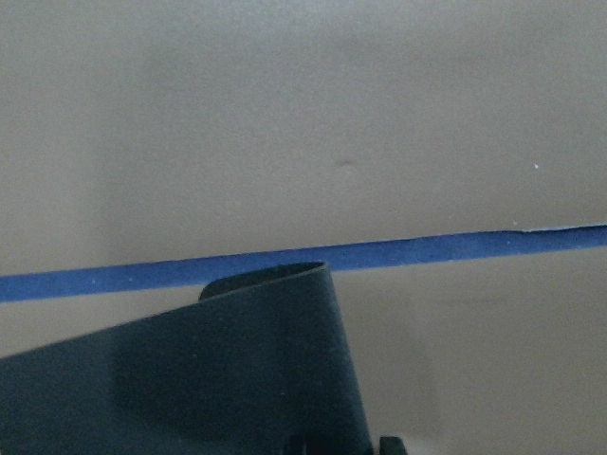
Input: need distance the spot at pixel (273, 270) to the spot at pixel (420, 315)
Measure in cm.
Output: My estimate is 5.9 cm.
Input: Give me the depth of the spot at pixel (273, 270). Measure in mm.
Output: Somewhere near 170 mm.
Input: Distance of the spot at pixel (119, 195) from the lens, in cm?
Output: Somewhere near 16.7 cm.
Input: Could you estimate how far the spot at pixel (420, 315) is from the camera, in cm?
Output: The camera is 16.9 cm from the spot at pixel (420, 315).
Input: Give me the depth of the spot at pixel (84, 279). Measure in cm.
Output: It's 16.9 cm away.
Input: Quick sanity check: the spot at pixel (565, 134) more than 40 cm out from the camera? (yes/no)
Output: No
